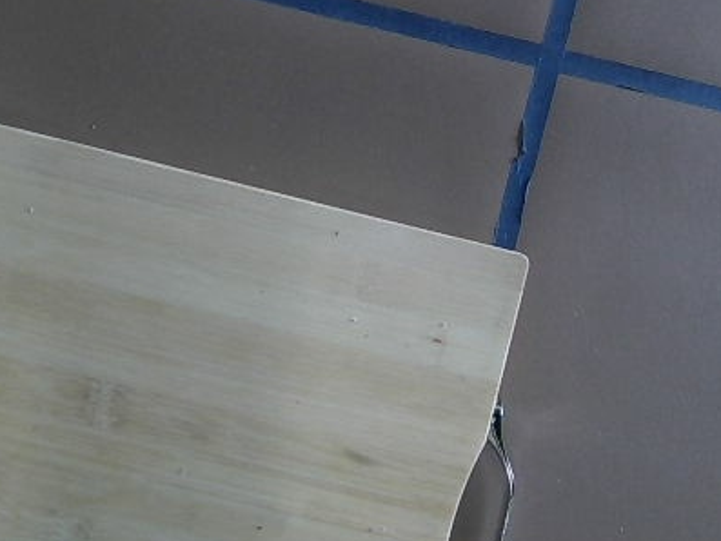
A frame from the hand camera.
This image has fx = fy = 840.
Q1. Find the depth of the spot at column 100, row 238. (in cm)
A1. Around 35.8 cm.

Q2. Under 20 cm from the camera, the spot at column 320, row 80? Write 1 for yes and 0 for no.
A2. 0

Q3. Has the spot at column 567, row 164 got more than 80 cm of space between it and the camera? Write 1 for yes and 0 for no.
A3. 0

